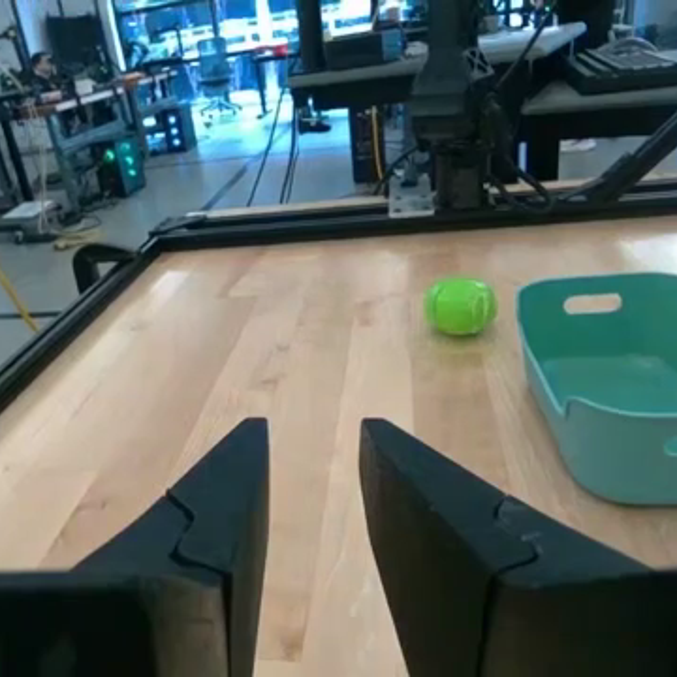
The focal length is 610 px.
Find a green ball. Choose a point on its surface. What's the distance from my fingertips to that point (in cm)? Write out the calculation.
Where the fingertips would meet: pixel (318, 450), depth ≈ 11.0 cm
Green ball: pixel (459, 299), depth ≈ 43.7 cm
Ahead = object depth - fingertip depth = 43.7 - 11.0 = 32.7 cm
Right of the fingertips ≈ 13.2 cm
Down from the fingertips ≈ -5.1 cm
Straight-line distance = √(ahead² + right² + down²) = √(32.7² + 13.2² + (-5.1)²) = 35.6 cm
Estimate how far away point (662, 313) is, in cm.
36.1
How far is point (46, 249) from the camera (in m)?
3.703
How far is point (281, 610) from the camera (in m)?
0.261
